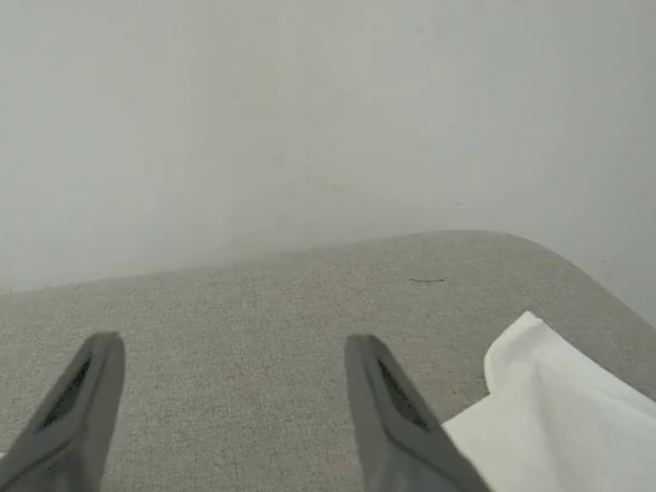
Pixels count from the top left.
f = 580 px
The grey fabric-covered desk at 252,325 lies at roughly 34cm from the camera.
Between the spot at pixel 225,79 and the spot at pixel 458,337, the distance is 27cm.
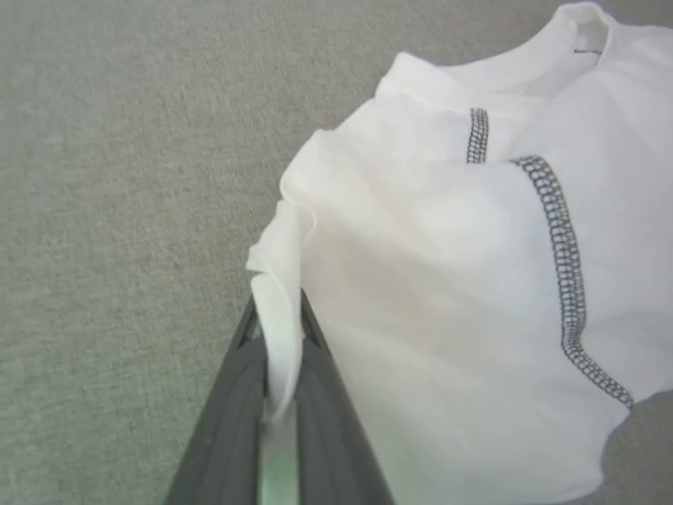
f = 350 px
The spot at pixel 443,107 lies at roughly 16cm from the camera.
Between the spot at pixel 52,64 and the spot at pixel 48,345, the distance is 13cm.
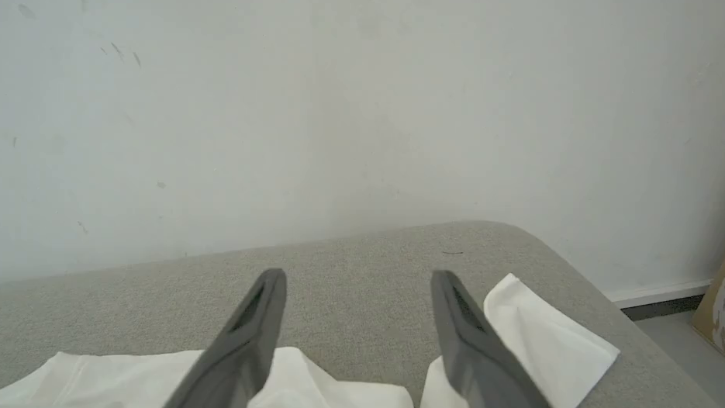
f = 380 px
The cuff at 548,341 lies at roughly 26cm from the camera.
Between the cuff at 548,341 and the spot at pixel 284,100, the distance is 37cm.
